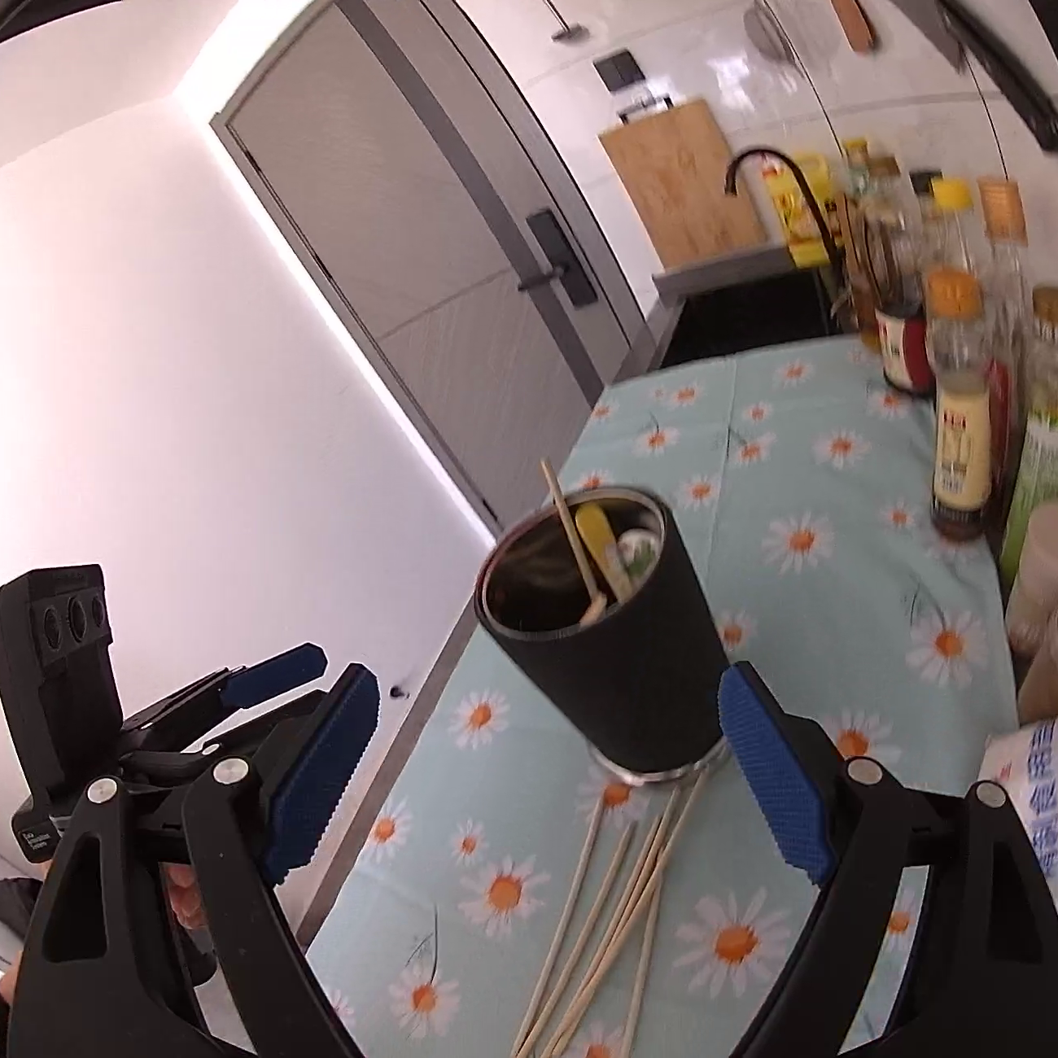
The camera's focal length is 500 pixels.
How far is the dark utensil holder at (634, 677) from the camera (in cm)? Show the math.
Physical size ≈ 9.5 cm
Edges: (548, 696), (694, 570)
Size in the image = sqrt((694 - 548)^2 + (696 - 570)^2) = 193 px
Distance = focal length * physical size / size in the image = 500 * 9.5 / 193 = 24.6 cm
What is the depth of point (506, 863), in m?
0.296
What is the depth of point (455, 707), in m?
0.433
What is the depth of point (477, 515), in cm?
201.3
